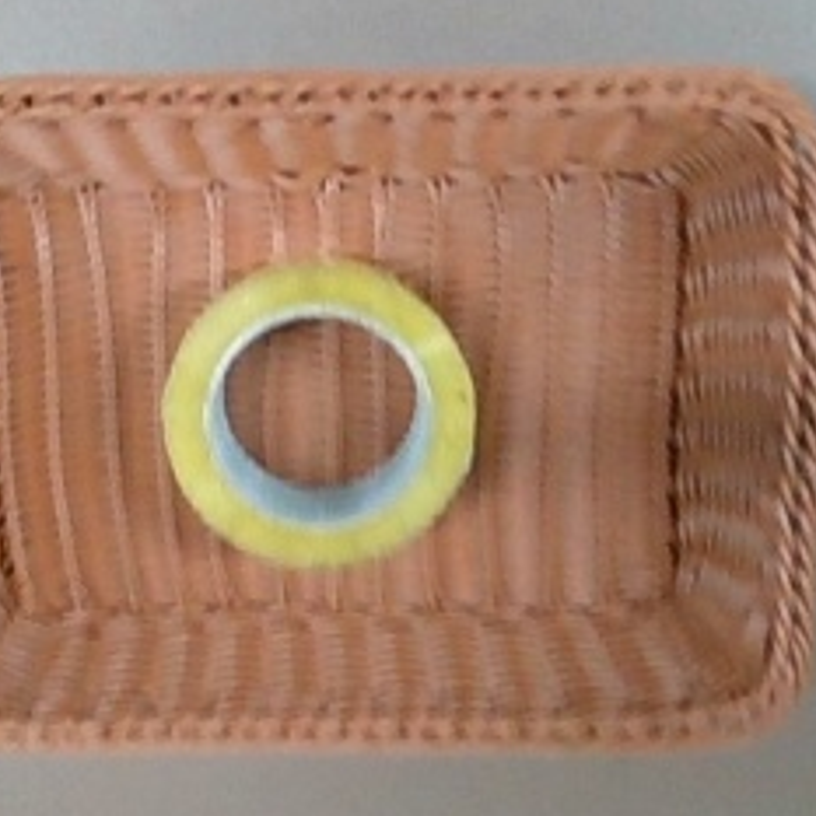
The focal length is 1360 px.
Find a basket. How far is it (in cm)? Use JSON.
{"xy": [320, 92], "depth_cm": 46.6}
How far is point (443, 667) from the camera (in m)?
0.529
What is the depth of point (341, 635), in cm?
54.7
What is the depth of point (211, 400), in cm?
49.4
